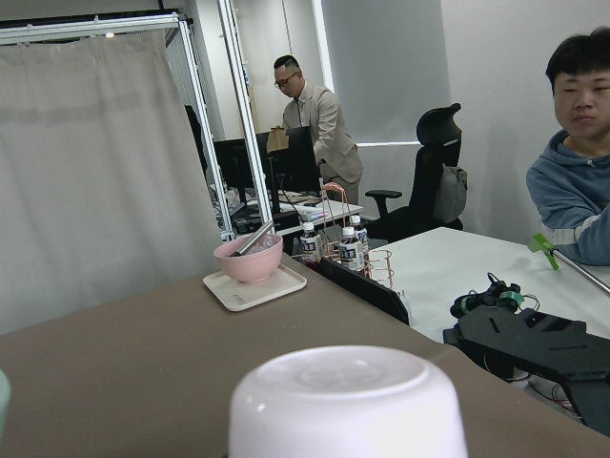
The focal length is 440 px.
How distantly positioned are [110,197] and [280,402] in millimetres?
1846

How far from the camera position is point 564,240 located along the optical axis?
123.9 centimetres

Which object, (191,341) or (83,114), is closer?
(191,341)

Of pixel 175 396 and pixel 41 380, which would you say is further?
pixel 41 380

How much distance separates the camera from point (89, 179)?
177.8 cm

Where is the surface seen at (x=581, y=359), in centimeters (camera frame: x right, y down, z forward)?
(39.5, 18.9, 63.0)

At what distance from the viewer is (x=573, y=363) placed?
626mm

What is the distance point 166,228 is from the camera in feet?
6.287

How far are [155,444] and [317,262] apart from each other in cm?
72.1

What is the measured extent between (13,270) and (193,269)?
68.4 centimetres

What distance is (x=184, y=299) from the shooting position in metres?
1.206

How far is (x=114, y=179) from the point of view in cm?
181.8

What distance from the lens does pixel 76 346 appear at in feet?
3.394

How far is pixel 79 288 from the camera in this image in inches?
70.29

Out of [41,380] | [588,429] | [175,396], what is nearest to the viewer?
[588,429]

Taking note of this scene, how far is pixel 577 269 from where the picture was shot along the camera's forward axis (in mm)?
1027

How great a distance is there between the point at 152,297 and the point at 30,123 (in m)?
0.946

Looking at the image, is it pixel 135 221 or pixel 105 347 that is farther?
pixel 135 221

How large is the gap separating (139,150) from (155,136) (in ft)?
0.300

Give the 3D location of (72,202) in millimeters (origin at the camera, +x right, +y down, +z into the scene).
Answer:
(-931, -99, 1758)

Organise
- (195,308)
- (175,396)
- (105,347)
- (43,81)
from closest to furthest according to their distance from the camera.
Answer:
(175,396) → (105,347) → (195,308) → (43,81)

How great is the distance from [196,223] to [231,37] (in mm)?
862

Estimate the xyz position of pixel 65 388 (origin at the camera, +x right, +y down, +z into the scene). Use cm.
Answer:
(-46.8, 31.3, 85.4)
